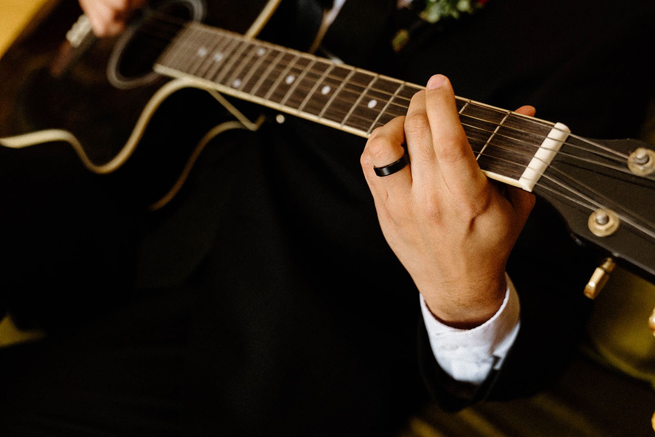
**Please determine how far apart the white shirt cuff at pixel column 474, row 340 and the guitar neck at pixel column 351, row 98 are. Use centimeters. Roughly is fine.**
24 centimeters

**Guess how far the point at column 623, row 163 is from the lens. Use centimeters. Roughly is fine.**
42 centimeters

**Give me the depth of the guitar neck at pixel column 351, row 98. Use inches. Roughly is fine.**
22 inches

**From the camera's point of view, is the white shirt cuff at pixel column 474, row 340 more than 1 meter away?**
no

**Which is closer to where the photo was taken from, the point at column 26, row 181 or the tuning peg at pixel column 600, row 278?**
the tuning peg at pixel column 600, row 278

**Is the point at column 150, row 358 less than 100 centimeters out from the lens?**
yes

